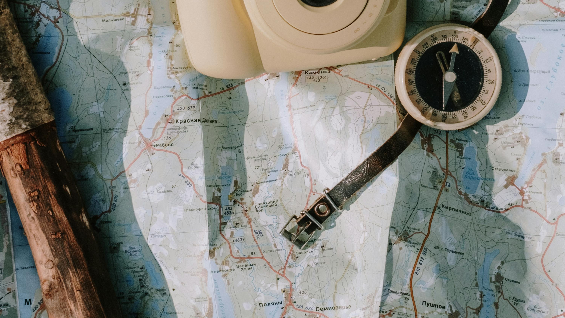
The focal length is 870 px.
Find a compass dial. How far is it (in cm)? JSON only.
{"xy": [448, 77], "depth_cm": 41.2}
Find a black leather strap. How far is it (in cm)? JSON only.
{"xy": [413, 125], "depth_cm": 42.4}
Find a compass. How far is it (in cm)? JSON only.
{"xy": [441, 72], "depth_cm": 41.6}
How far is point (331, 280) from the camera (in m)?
0.43
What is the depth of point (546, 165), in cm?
42.4
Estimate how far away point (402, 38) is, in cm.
41.3
